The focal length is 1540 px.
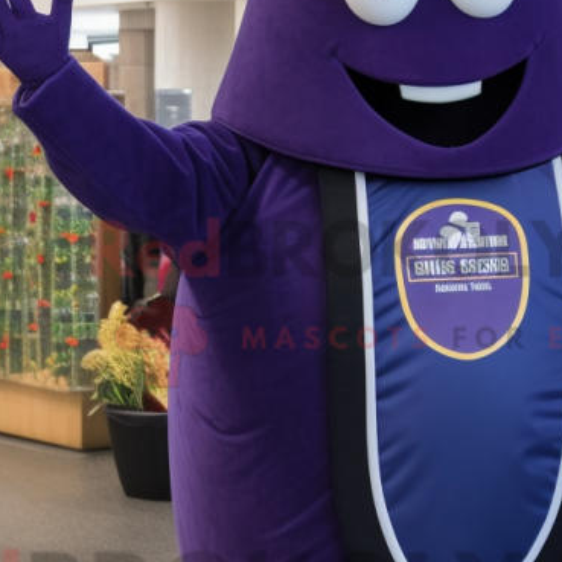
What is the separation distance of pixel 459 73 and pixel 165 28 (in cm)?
1079

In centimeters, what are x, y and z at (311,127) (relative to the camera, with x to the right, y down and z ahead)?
(6, -28, 282)

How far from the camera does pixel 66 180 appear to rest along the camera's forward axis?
2681 millimetres

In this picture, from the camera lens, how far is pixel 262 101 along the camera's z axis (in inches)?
114

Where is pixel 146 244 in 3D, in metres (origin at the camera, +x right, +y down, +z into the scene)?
(-0.70, -0.19, 8.15)

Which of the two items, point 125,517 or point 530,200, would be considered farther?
point 125,517

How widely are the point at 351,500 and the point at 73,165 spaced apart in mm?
771

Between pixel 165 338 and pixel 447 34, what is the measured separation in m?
4.26

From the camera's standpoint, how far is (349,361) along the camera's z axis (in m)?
2.77

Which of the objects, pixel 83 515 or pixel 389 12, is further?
pixel 83 515

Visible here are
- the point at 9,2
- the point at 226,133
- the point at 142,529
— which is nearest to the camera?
the point at 9,2

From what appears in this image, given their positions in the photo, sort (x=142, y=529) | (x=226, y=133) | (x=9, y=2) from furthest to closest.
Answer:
(x=142, y=529) > (x=226, y=133) > (x=9, y=2)

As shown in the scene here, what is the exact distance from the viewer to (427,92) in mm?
2806

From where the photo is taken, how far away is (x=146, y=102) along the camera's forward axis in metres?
14.5

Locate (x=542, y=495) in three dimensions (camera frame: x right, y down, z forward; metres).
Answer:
(0.48, 0.39, 2.81)

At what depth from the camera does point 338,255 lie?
2796 mm

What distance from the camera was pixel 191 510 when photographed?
301 centimetres

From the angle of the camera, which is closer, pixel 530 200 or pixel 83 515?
pixel 530 200

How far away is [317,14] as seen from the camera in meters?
2.84

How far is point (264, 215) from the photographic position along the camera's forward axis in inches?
113

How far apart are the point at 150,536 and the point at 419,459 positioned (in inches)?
128

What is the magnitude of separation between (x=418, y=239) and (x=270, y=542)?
62 cm

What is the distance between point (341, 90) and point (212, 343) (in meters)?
0.53
